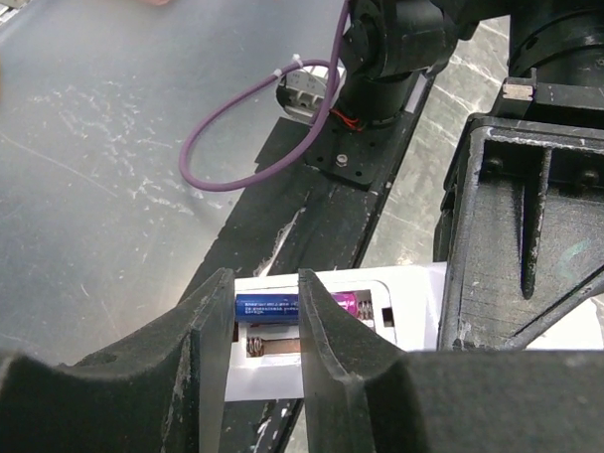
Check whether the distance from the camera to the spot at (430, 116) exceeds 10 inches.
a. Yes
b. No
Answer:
a. Yes
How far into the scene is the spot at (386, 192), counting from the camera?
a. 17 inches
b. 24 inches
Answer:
a. 17 inches
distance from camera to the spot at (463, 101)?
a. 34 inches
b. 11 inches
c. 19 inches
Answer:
c. 19 inches
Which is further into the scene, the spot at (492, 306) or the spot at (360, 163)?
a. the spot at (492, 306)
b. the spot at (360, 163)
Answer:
b. the spot at (360, 163)
